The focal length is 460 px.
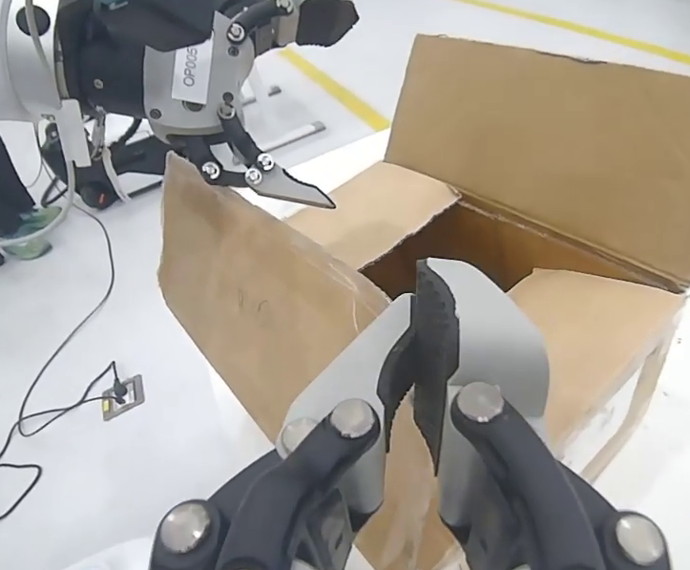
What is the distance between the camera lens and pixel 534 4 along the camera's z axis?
116.29 inches

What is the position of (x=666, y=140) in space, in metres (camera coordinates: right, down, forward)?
(0.195, -0.090, 0.250)

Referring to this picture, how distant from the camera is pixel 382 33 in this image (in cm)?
317.3

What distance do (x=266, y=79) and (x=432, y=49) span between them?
289.6 cm

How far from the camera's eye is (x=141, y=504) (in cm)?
111.5

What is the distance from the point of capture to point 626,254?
277mm

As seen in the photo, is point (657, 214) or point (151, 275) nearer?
point (657, 214)

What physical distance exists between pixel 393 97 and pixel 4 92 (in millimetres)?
2381

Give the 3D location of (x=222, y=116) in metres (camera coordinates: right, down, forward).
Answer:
(-0.070, -0.097, 0.279)

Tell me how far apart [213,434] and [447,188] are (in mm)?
1009

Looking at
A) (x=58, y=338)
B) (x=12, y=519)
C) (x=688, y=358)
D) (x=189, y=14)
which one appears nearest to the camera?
(x=189, y=14)

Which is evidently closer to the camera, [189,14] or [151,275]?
[189,14]

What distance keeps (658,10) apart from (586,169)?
10.355 feet

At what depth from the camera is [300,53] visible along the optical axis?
3.258 metres

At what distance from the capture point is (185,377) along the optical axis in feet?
4.494

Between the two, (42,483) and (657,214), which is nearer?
(657,214)

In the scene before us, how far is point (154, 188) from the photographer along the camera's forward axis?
229.9 cm

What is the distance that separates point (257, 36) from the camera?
291mm

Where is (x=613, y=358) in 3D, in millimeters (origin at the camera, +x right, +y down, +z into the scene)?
(152, 42, 241)

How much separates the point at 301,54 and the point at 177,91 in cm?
330.8

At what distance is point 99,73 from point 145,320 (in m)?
1.444

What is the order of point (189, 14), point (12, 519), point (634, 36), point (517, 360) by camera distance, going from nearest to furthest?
point (517, 360) < point (189, 14) < point (12, 519) < point (634, 36)

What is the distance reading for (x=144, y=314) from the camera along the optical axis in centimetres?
162.0
